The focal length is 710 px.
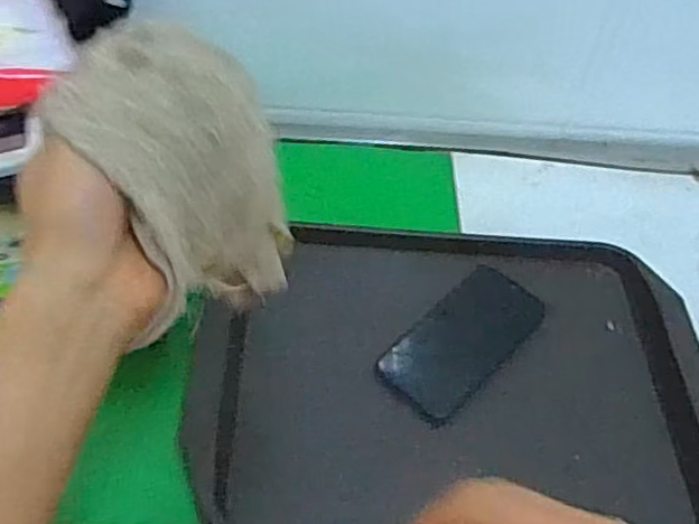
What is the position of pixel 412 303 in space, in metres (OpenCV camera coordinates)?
(0.057, 0.038, 0.638)

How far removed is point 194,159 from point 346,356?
26.9cm

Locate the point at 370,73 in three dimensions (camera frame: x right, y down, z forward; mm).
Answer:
(25, -225, 842)

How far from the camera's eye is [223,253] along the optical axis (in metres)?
0.413

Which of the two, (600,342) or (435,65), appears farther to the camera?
(435,65)

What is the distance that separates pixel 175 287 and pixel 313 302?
26.9cm

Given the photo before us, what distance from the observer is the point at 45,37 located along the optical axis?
0.609 m

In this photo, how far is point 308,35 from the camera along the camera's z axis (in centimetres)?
81.0

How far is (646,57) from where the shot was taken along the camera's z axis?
79.0cm

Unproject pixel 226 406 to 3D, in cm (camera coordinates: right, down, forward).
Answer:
(-9.4, 11.1, 54.1)

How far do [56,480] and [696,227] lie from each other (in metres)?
0.702

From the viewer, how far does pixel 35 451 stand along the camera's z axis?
0.307m

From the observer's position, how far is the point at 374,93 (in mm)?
852

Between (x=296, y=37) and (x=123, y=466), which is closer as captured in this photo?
(x=123, y=466)

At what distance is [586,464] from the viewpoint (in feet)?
1.818

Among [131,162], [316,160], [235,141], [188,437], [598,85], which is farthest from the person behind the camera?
[598,85]

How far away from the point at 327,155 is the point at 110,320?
0.444 meters

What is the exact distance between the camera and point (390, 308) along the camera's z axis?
0.629 meters

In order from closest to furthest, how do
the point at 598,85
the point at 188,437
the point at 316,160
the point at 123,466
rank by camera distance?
the point at 188,437 → the point at 123,466 → the point at 316,160 → the point at 598,85

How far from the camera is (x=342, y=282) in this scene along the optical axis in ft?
2.096

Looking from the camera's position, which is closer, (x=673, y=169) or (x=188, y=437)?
(x=188, y=437)

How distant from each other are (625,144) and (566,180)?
3.47 inches

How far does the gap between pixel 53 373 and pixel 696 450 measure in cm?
48.7
